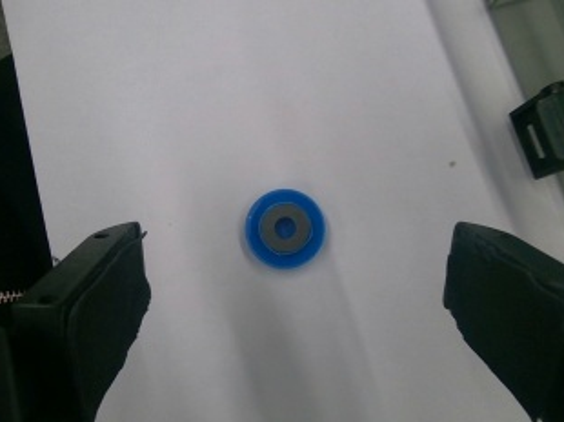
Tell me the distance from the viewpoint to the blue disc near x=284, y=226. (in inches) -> That's 5.8 inches.
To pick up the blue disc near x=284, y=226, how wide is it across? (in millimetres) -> I'd say 29 millimetres.
